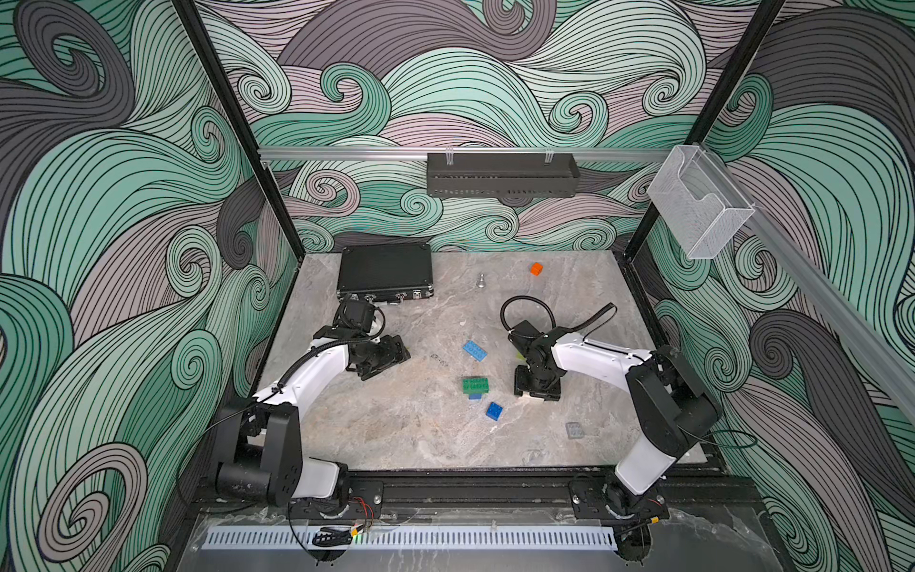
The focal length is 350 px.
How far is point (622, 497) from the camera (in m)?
0.648
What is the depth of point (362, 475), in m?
0.803
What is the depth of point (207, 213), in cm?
80.4
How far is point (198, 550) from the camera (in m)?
0.695
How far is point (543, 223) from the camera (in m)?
1.189
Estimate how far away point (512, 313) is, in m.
1.080
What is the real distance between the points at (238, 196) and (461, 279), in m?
0.685
